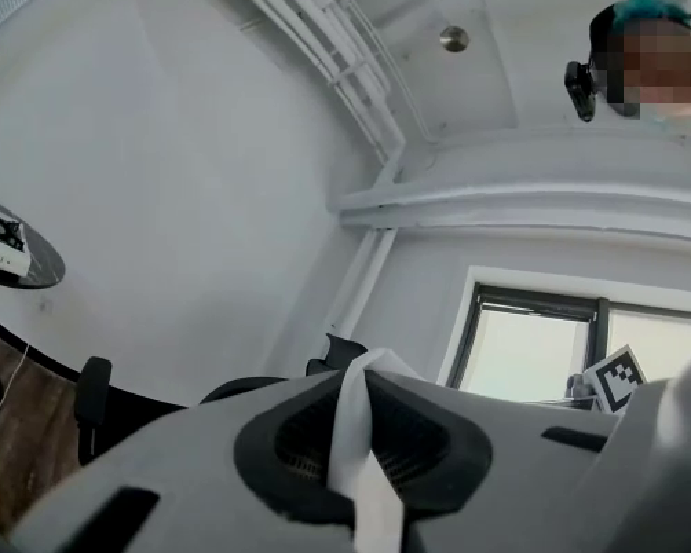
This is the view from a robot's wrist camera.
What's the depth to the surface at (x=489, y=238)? 4.3 ft
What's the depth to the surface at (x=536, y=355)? 3.6 ft
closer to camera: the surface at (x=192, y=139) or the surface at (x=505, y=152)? The surface at (x=192, y=139)
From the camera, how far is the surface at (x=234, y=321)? 4.6 ft
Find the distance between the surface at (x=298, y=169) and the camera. 5.2 ft
